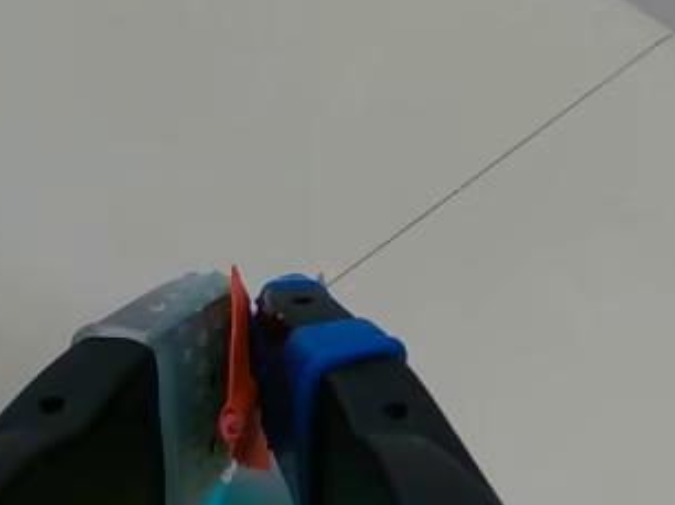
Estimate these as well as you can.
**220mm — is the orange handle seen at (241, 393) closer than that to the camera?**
Yes.

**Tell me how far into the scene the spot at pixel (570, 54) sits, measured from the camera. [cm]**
About 42.4cm.

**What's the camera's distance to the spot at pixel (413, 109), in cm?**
Roughly 38.7cm from the viewpoint.

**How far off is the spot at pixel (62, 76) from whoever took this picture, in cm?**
Looks like 37.1cm.

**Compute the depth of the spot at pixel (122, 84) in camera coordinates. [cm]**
Roughly 37.3cm from the viewpoint.

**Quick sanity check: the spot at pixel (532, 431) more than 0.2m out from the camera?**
Yes.

